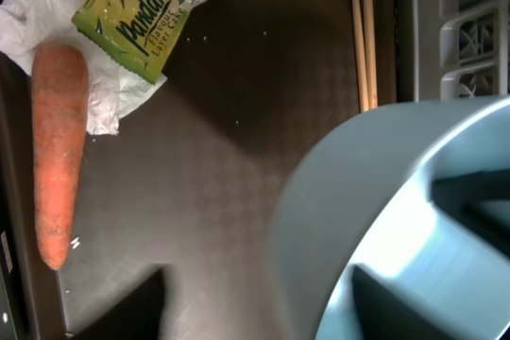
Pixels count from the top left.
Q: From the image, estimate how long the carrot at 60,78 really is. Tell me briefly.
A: That's around 5 inches.
